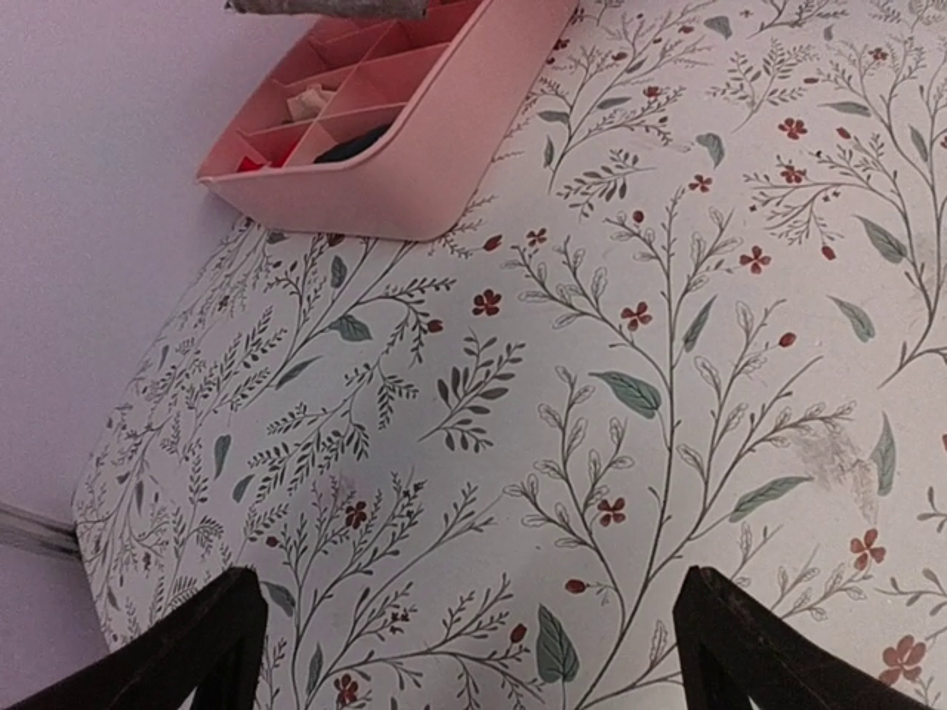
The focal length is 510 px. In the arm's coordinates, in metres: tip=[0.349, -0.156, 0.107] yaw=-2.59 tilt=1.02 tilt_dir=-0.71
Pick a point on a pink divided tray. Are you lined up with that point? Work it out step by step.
Pink divided tray: at (449, 77)
Spot straight below the gripper: (590, 598)
Offset right in the image ≈ -0.030 m
Offset up in the image ≈ 0.250 m
Image right, in the arm's axes = (cos(yaw), sin(yaw)) = (cos(-2.59), sin(-2.59)) = (-0.852, -0.524)
Image up, in the arm's axes = (-sin(yaw), cos(yaw)) = (0.524, -0.852)
Move = offset right × image right + offset up × image up = -0.030 × (-0.852, -0.524) + 0.250 × (0.524, -0.852) = (0.157, -0.197) m
Goal = tip + move = (0.349, -0.156) + (0.157, -0.197) = (0.506, -0.353) m
Length of the move = √(0.157² + (-0.197)²) = 0.252 m
Lined up (within 0.02 m)? 0.252 ≥ 0.02, so no
